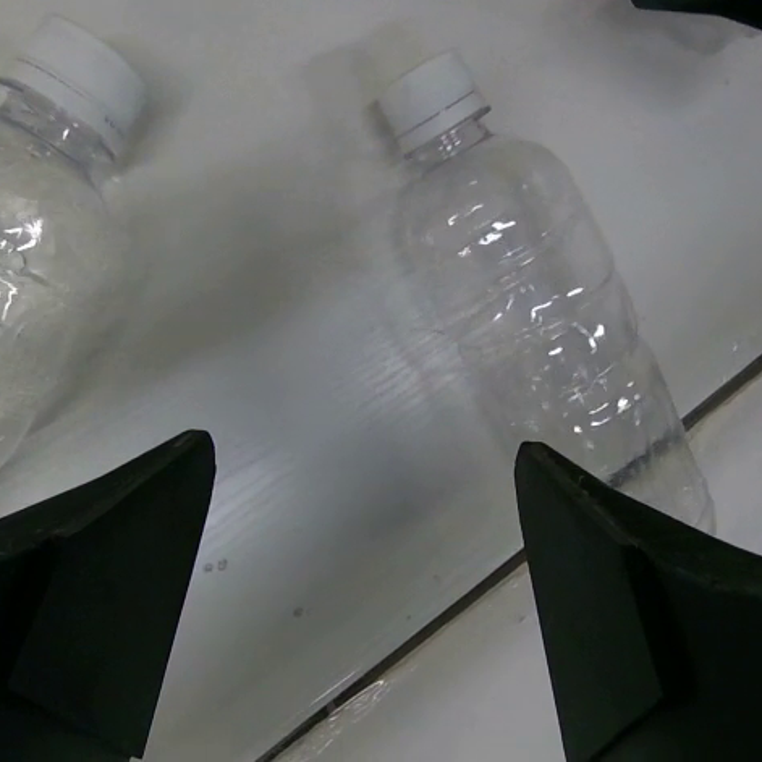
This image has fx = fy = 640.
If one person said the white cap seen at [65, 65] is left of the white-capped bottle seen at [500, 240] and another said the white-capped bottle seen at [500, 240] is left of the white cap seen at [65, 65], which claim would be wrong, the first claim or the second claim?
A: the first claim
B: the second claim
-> B
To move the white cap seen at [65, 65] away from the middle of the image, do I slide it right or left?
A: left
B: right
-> A
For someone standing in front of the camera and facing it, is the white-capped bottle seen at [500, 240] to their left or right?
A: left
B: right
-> A
